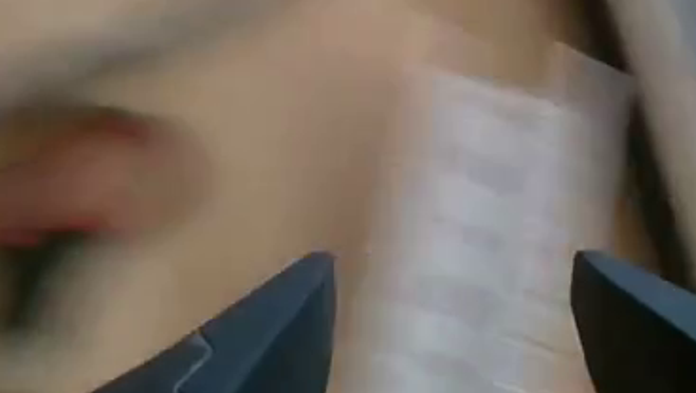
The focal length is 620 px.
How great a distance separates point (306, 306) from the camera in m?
0.083

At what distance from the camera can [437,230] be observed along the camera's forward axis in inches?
9.17

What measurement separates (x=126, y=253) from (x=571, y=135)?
0.174 m

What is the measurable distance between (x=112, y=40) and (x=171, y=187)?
0.062 m

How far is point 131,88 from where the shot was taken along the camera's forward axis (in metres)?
0.233

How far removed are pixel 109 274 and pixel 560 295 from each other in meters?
0.166

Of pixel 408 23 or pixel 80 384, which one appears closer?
pixel 80 384

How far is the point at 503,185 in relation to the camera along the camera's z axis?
236 millimetres

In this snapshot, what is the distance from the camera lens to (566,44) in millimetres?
243

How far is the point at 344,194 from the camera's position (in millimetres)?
233

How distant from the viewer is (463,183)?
0.773 ft

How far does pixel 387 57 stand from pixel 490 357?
121 mm

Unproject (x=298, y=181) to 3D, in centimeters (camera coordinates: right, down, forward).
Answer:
(-1.8, -0.6, 23.3)

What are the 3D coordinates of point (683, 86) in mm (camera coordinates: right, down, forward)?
(136, -45, 236)

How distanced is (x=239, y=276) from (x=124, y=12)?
0.358 ft

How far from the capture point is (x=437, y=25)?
0.242 metres

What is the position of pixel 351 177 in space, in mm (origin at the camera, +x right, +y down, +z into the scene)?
(2, -7, 234)

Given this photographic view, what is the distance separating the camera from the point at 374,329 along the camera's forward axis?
0.228 metres

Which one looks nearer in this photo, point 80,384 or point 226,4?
point 80,384

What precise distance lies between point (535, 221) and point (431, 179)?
0.044 meters
